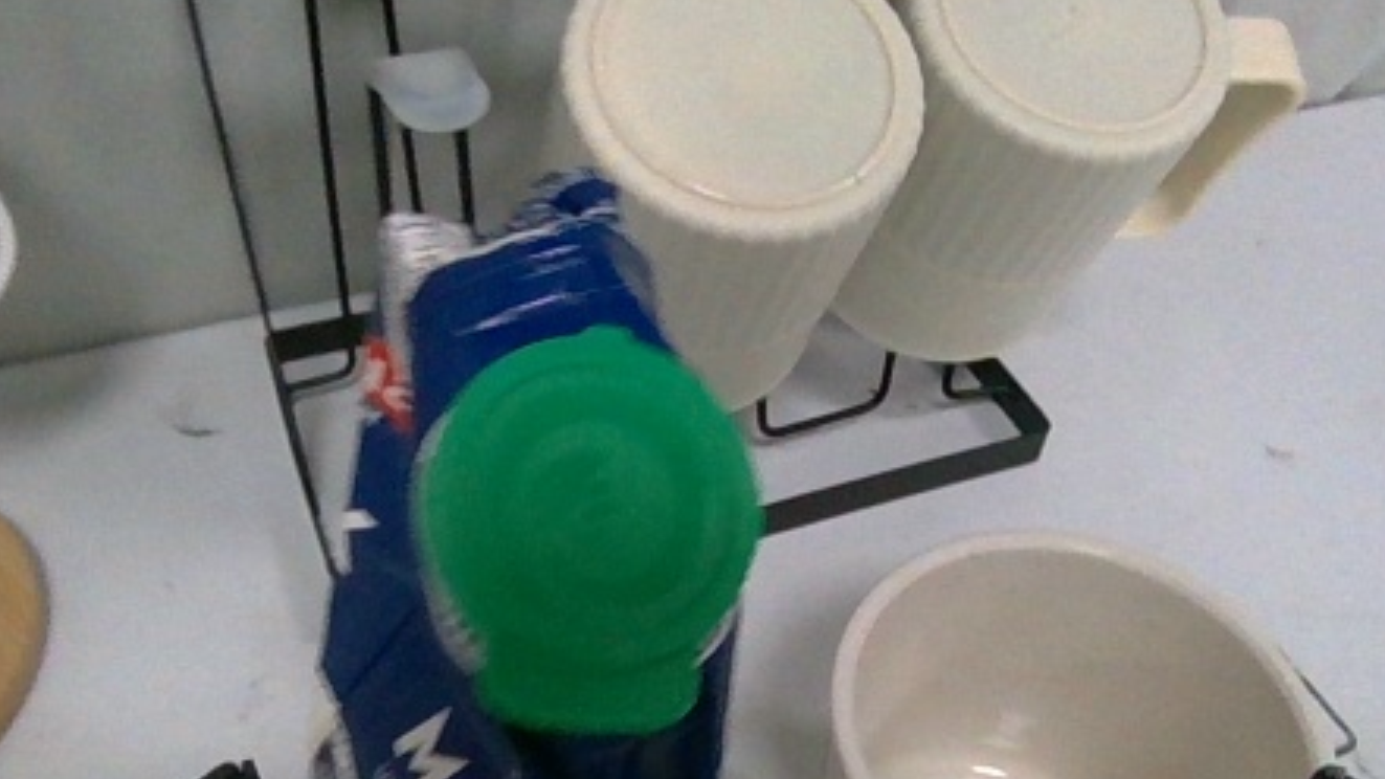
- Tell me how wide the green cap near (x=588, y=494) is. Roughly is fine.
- Approximately 3 centimeters.
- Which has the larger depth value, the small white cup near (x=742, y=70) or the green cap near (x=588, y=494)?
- The small white cup.
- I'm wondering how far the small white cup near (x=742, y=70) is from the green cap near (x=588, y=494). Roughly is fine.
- It's about 17 centimeters.
